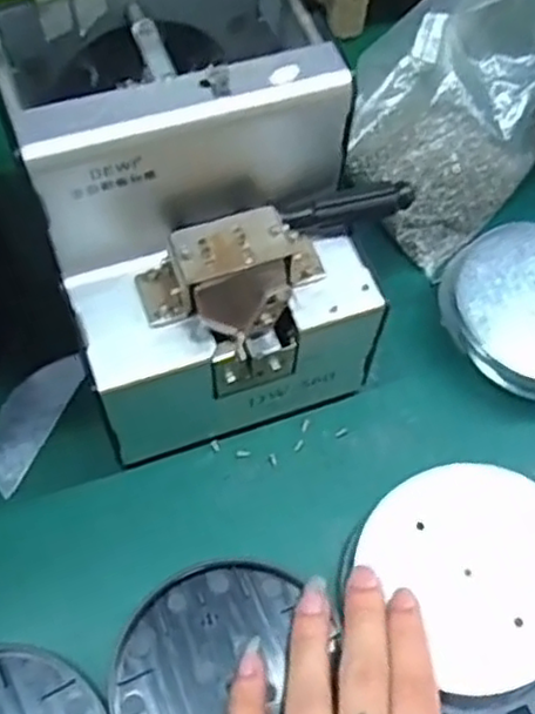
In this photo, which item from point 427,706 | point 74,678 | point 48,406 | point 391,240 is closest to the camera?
point 427,706

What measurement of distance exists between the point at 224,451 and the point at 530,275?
0.579 feet

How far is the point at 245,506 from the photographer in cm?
36.1

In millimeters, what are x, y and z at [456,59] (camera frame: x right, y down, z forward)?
(102, -160, 430)

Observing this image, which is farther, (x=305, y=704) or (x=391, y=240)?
(x=391, y=240)

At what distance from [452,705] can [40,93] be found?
1.027ft

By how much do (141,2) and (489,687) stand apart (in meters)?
0.31

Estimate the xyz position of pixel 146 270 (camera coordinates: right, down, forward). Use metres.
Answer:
(-0.050, -0.035, 0.325)

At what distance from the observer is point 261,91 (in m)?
0.29

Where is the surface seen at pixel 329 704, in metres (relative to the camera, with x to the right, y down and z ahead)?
(0.024, 0.132, 0.289)

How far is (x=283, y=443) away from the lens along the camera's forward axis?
1.232 feet

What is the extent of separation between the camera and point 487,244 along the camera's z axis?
1.332 ft

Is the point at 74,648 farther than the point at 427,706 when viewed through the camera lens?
Yes

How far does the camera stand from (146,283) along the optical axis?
32.0 centimetres

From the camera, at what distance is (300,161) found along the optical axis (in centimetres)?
33.8

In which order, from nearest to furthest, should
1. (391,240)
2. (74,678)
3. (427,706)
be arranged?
(427,706), (74,678), (391,240)

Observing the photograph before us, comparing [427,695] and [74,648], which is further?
[74,648]

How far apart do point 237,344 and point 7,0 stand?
15.7 cm

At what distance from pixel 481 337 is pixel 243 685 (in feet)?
0.64

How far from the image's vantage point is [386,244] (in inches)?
17.11

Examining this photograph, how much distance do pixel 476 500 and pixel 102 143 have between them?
0.21m

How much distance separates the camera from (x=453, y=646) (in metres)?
0.31

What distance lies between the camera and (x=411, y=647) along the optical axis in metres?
0.30
